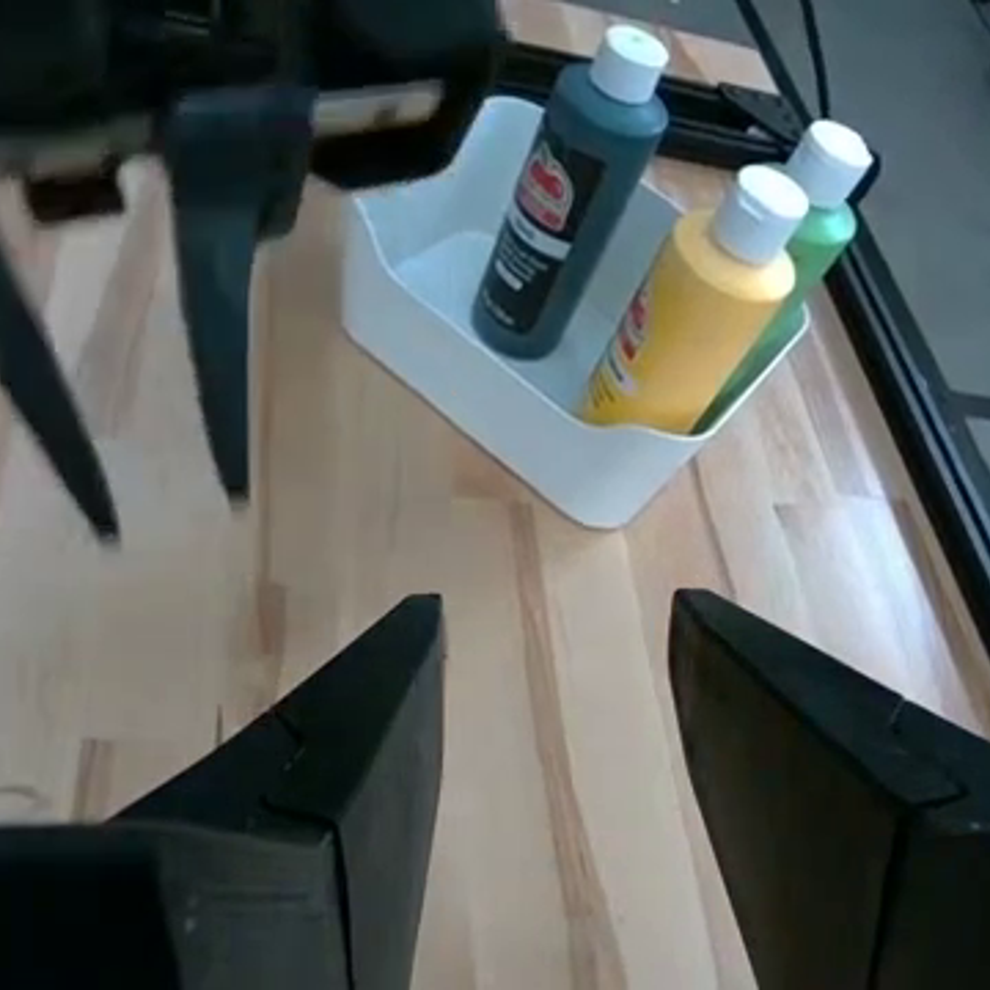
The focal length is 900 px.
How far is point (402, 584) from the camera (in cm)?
37.1
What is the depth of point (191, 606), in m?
0.34
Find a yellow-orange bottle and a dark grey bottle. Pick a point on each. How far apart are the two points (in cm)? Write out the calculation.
Yellow-orange bottle: pixel (719, 284), depth ≈ 31.0 cm
Dark grey bottle: pixel (600, 127), depth ≈ 35.8 cm
Difference across the image ≈ 8.2 cm
Depth difference = 35.8 − 31.0 = 4.8 cm
Straight-line distance = √(difference across the image² + depth difference²) = √(8.2² + 4.8²) = 9.5 cm
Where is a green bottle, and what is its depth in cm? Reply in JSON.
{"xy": [829, 166], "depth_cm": 33.9}
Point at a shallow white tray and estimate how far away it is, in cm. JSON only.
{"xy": [424, 224], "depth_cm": 46.7}
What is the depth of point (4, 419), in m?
0.36
